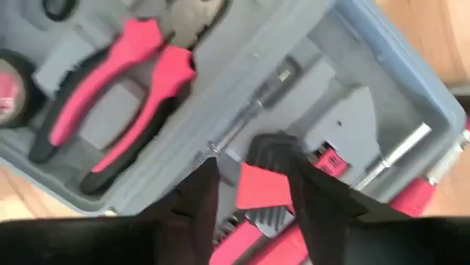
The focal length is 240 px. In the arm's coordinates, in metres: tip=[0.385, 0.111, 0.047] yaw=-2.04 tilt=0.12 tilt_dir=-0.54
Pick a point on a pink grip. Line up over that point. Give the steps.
Pink grip: pixel (410, 202)
Spot straight below the gripper: (251, 147)
Error right in the image ≈ 0.121 m
Error up in the image ≈ -0.048 m
Image right, in the arm's axes = (cos(yaw), sin(yaw)) = (cos(-2.04), sin(-2.04)) = (-0.452, -0.892)
Image up, in the arm's axes = (-sin(yaw), cos(yaw)) = (0.892, -0.452)
Move = error right * image right + error up * image up = 0.121 * (-0.452, -0.892) + (-0.048) * (0.892, -0.452) = (-0.098, -0.086) m
Target = tip + move = (0.385, 0.111) + (-0.098, -0.086) = (0.287, 0.025) m
Distance to move = sqrt((-0.098)^2 + (-0.086)^2) = 0.130 m
Lined up to begin with (within 0.02 m)? 0.130 >= 0.02, so no
